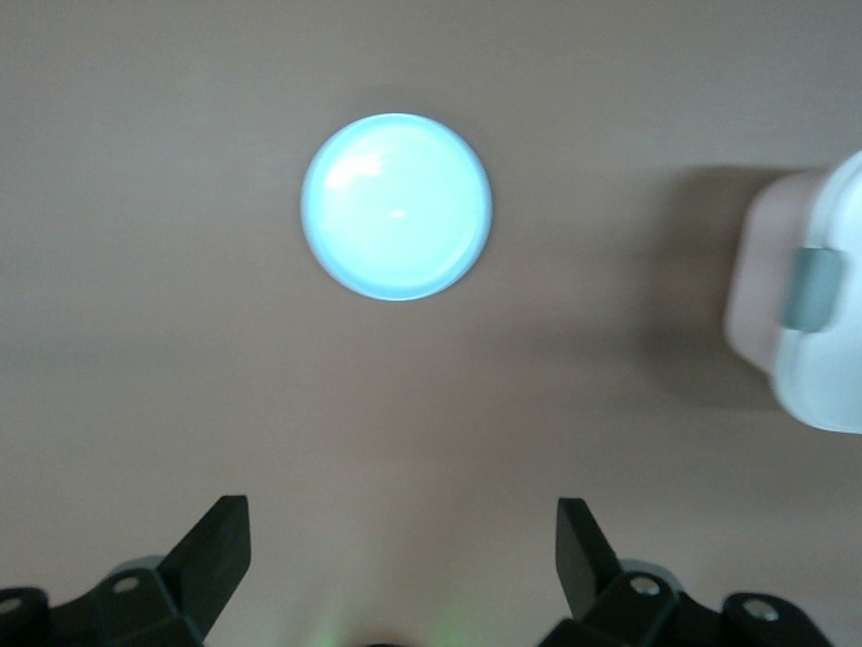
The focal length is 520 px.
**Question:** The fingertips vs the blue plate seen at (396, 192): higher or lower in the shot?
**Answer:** lower

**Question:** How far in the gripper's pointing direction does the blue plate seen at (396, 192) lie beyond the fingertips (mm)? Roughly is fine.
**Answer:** 384 mm

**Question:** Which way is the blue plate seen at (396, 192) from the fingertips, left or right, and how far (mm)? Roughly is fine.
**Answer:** left by 30 mm

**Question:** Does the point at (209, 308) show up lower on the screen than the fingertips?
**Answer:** no

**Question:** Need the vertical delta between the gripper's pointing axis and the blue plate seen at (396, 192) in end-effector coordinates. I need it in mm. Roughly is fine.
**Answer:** up by 169 mm

